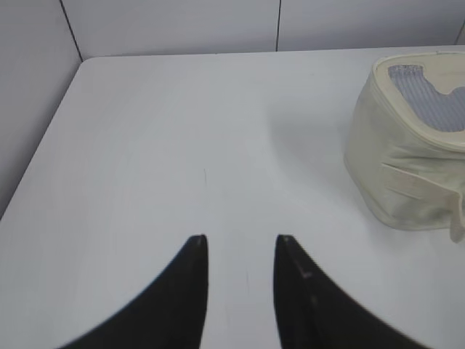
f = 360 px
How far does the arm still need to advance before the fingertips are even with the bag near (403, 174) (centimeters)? approx. 22.8 centimeters
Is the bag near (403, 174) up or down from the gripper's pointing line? down
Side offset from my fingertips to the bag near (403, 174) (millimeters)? right by 166 millimeters
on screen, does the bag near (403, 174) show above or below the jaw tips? above
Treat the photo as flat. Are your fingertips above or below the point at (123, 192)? below
